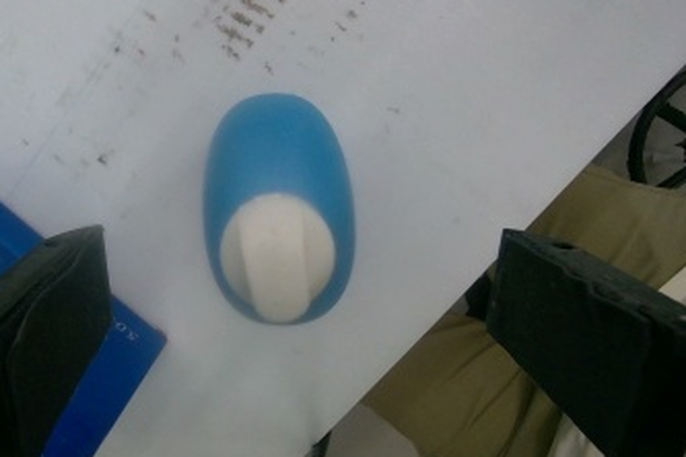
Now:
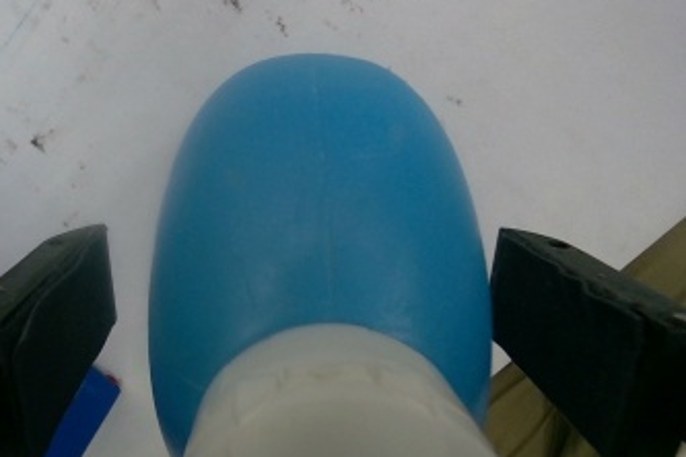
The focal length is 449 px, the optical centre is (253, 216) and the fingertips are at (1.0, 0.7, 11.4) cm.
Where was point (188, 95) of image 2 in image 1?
[206, 120]
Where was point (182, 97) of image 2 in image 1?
[202, 121]
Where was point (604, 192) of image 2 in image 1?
[510, 168]
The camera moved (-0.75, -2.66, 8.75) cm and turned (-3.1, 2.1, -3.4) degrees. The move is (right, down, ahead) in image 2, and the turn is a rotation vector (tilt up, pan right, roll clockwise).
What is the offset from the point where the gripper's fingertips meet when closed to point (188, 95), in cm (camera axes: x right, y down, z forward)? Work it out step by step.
Same point in image 1: (206, 120)
Lens distortion: small
Without the rotation = (206, 120) rotated by (3.1, -2.1, 3.4) degrees = (195, 91)
Disparity in x = 195 − 188 = 7 px, too small to triangulate
Depth by eye ≈ 21.6 cm
Right of the camera = (x − centre x) × depth ÷ focal length = (188 − 253) × 21.6 ÷ 449 = -3.1 cm
Down from the camera = (y − centre y) × depth ÷ focal length = (95 − 216) × 21.6 ÷ 449 = -5.8 cm
Offset = (right, down, depth) − fingertips = (-3.1, -5.8, 21.6) − (1.0, 0.7, 11.4) = (-4.1, -6.5, 10.2) cm
Between the fingers? no
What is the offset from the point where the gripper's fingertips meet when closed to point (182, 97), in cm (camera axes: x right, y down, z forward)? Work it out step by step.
Same point in image 1: (202, 121)
Lens distortion: small
Without the rotation = (202, 121) rotated by (3.1, -2.1, 3.4) degrees = (191, 91)
Disparity in x = 191 − 182 = 9 px, too small to triangulate
Depth by eye ≈ 21.6 cm
Right of the camera = (x − centre x) × depth ÷ focal length = (182 − 253) × 21.6 ÷ 449 = -3.4 cm
Down from the camera = (y − centre y) × depth ÷ focal length = (97 − 216) × 21.6 ÷ 449 = -5.7 cm
Offset = (right, down, depth) − fingertips = (-3.4, -5.7, 21.6) − (1.0, 0.7, 11.4) = (-4.4, -6.4, 10.2) cm
Between the fingers? no
